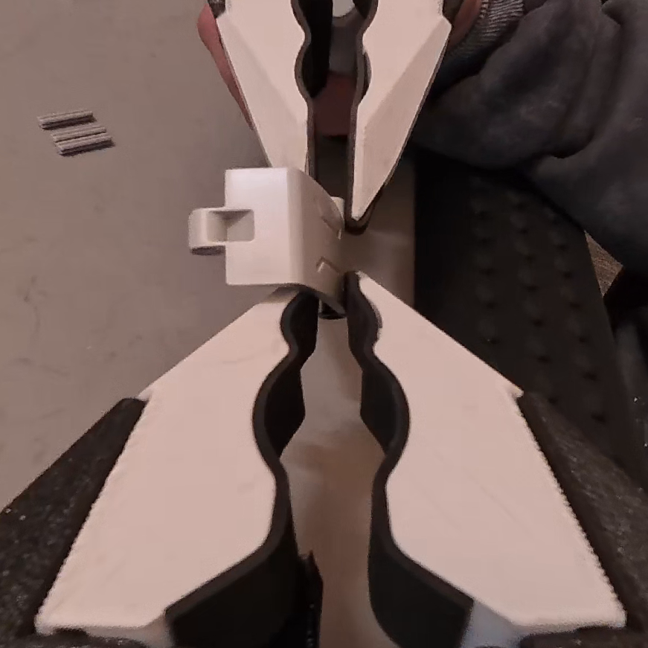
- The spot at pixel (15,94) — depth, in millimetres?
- about 261 mm
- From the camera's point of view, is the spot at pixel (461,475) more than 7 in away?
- nope
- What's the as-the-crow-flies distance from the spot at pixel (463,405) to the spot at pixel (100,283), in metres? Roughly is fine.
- about 0.16 m
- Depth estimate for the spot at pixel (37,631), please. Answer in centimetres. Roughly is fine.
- about 6 cm
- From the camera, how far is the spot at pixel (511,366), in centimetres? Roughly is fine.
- about 24 cm
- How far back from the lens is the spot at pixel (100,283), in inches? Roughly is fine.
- about 8 in
